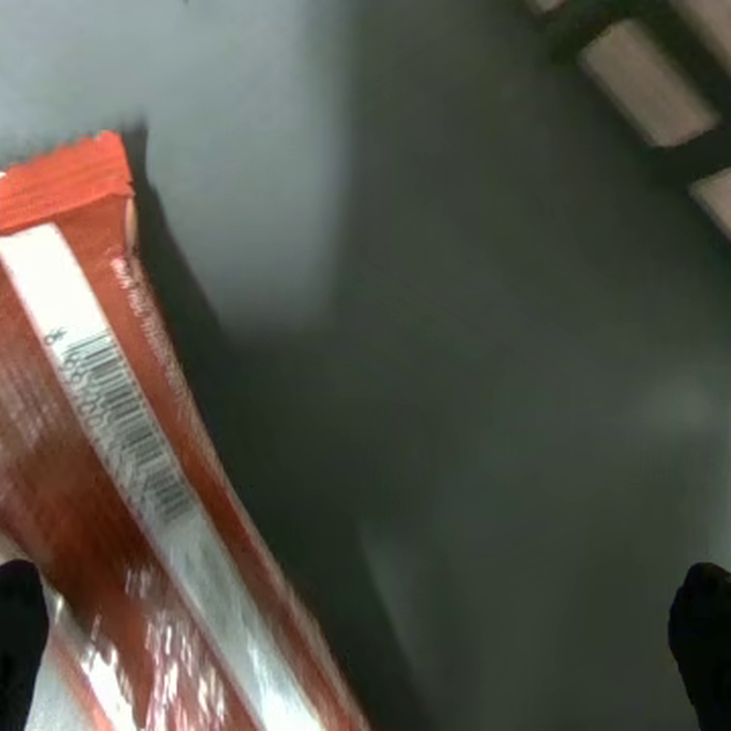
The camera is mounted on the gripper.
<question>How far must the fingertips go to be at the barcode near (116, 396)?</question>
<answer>53 mm</answer>
